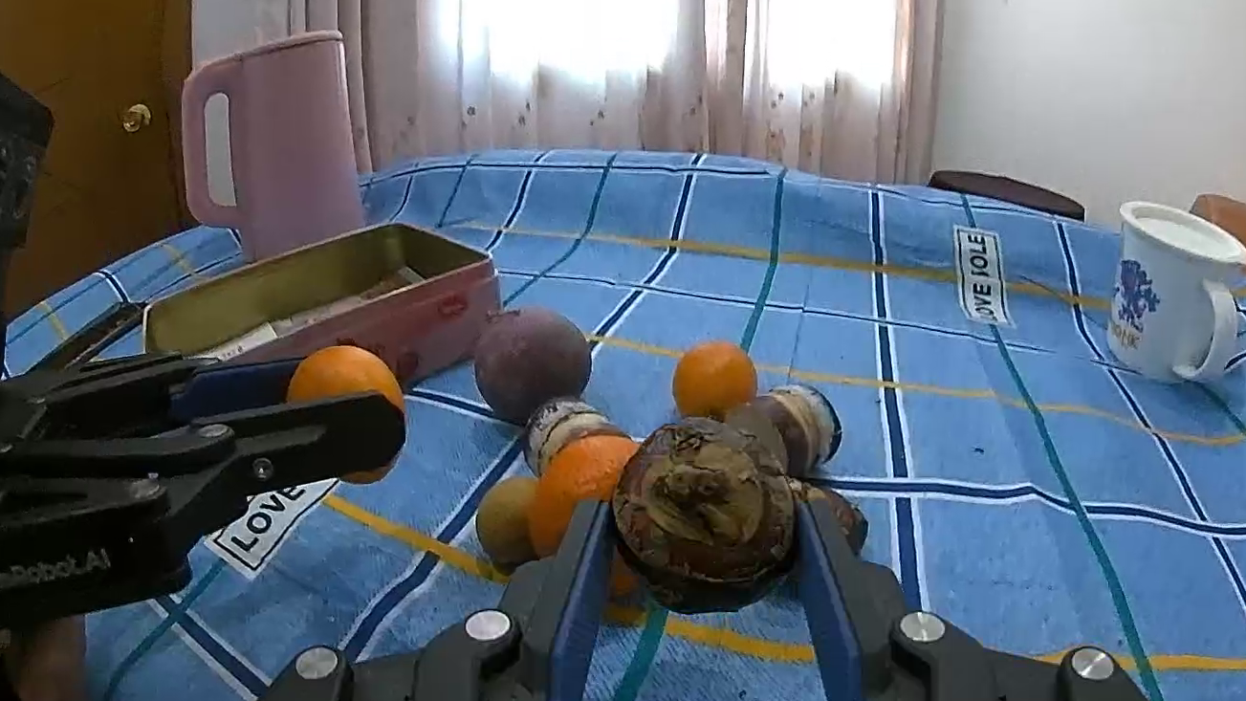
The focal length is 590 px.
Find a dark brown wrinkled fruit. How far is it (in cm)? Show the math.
Position in the image: (705, 499)
Opposite edges: (615, 522), (793, 507)
Apparent size = √((793 − 615)² + (522 − 507)²) = 179 px
True size ≈ 3.5 cm
Distance from the camera = focal length × true size ÷ apparent size = 590 × 3.5 ÷ 179 = 11.5 cm
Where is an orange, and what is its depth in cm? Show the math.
Position in the image: (716, 374)
Opposite edges: (673, 379), (756, 379)
Apparent size = 756 − 673 = 83 px
True size ≈ 3.4 cm
Distance from the camera = focal length × true size ÷ apparent size = 590 × 3.4 ÷ 83 = 24.2 cm
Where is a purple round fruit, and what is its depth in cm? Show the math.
Position in the image: (530, 353)
Opposite edges: (478, 386), (580, 331)
Apparent size = √((580 − 478)² + (386 − 331)²) = 116 px
True size ≈ 4.7 cm
Distance from the camera = focal length × true size ÷ apparent size = 590 × 4.7 ÷ 116 = 23.9 cm
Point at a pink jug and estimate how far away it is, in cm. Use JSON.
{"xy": [291, 163], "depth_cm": 42.5}
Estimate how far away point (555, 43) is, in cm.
118.9
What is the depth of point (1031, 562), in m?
0.17
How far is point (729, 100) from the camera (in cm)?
151.8
